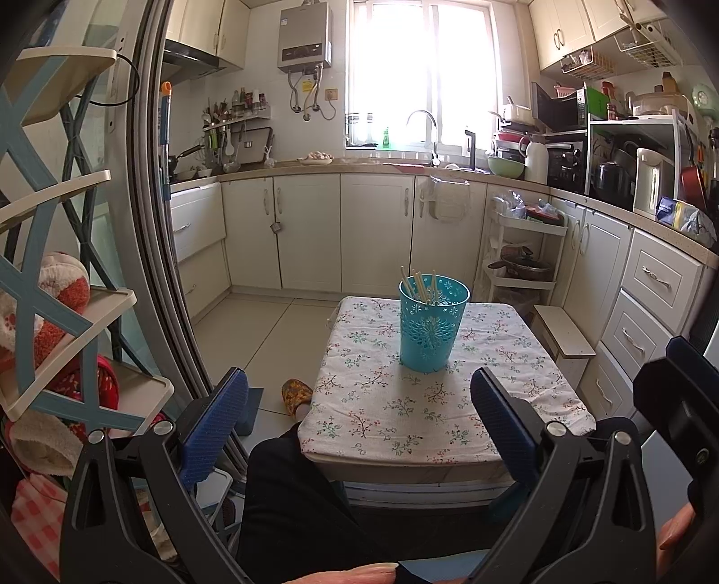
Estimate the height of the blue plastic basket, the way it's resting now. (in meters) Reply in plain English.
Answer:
As it sits, the blue plastic basket is 0.149 metres tall.
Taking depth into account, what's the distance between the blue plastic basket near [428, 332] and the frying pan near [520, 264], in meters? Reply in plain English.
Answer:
The distance from the blue plastic basket near [428, 332] to the frying pan near [520, 264] is 0.928 metres.
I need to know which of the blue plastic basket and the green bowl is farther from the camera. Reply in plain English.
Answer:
Comparing the green bowl and the blue plastic basket, the more distant object is the green bowl.
